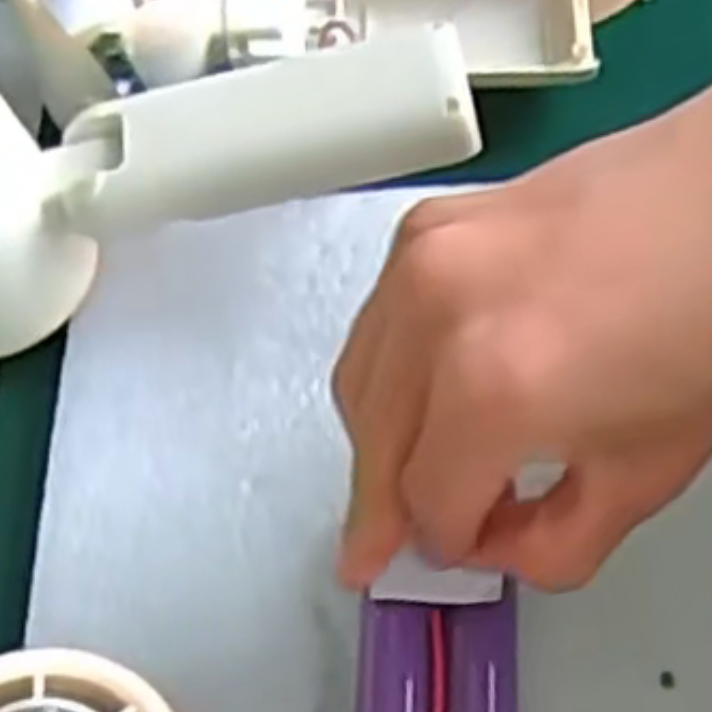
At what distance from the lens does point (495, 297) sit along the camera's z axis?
254 mm

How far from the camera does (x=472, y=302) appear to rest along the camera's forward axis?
0.254 meters

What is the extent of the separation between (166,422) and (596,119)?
0.551 feet

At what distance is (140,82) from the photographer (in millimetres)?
381

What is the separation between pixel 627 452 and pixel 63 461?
0.157 meters

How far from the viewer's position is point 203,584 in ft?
1.120

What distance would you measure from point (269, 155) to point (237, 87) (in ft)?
0.082

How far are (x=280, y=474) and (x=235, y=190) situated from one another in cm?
7.2

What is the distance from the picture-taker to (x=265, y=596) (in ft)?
1.114

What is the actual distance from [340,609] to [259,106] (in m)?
0.128

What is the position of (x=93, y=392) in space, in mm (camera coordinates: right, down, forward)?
(-67, 9, 368)

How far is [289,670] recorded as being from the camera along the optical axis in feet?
1.084

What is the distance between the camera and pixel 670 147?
0.280 metres

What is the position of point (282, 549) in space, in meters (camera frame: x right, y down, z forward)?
(-0.018, 0.047, 0.346)

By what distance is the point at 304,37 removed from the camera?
0.423m

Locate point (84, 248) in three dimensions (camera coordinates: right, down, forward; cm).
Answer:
(-7.0, -2.8, 37.1)

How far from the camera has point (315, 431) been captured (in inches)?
14.22

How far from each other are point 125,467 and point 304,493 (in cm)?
4.5
